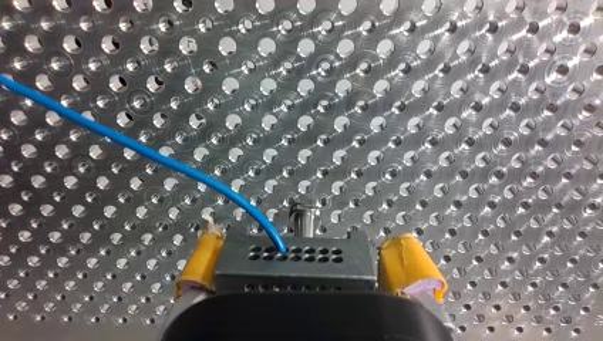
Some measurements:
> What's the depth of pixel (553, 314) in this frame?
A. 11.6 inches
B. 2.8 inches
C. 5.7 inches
A
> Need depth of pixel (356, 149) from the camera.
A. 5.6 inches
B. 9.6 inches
B
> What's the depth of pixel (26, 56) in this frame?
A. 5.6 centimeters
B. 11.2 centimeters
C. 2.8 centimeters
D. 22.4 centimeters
D
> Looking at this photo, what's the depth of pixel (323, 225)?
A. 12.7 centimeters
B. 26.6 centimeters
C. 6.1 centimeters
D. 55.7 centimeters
B
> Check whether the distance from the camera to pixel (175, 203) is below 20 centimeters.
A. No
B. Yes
A
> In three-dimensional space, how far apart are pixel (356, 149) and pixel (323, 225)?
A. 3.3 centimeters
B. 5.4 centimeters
B
